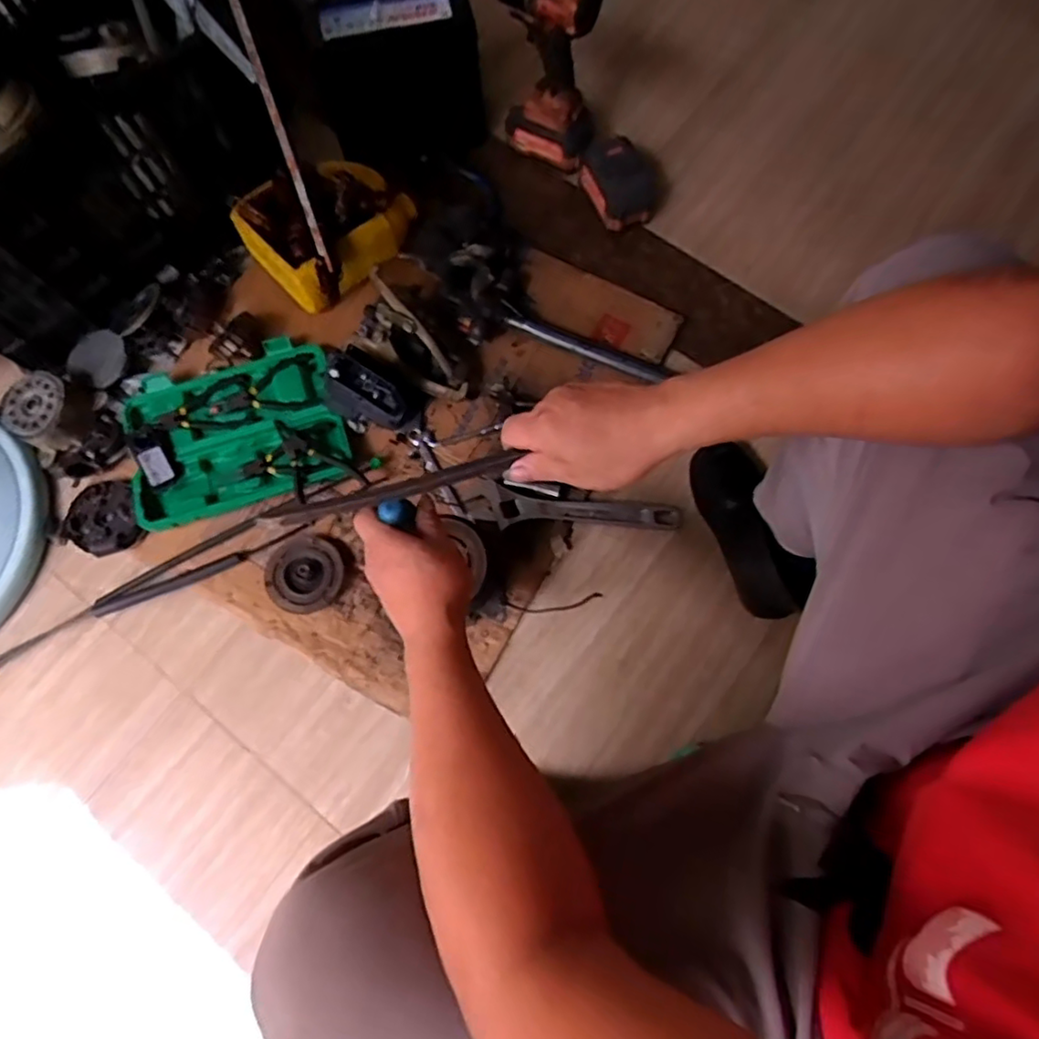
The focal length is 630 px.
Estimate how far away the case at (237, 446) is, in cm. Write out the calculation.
Opposite edges: (131, 488), (344, 424)
Physical size ≈ 31.4 cm
Apparent size = √((344 - 131)² + (488 - 424)²) = 222 px
Distance = focal length · physical size / apparent size = 630 · 31.4 / 222 = 89.1 cm
